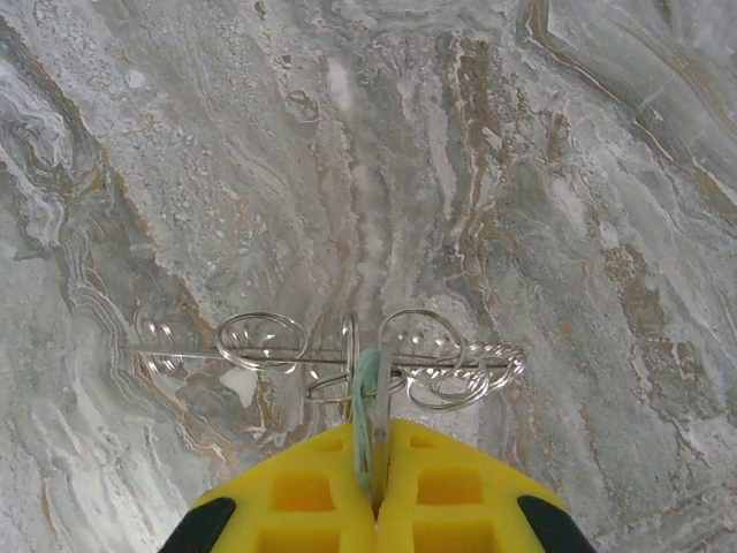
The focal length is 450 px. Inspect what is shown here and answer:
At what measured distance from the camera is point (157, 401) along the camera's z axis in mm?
236

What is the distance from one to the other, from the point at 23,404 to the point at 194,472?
9.3 centimetres

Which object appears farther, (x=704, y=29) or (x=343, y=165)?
(x=704, y=29)

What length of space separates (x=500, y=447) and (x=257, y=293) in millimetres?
163

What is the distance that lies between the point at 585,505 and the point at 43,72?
0.391 meters

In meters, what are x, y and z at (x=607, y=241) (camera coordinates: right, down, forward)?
(0.146, -0.022, 0.275)

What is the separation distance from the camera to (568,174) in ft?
0.906

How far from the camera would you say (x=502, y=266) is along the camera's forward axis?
266 mm

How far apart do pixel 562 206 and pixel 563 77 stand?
8.4 centimetres

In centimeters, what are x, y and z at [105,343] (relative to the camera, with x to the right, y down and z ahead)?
(-14.0, 3.5, 23.5)

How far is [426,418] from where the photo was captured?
25.2 centimetres

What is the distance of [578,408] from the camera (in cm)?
26.3

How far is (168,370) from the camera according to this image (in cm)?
23.8

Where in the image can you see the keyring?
[351, 363]

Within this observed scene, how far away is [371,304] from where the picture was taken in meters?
0.254

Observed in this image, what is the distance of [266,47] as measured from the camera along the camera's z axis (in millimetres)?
260

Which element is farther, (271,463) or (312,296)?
(312,296)
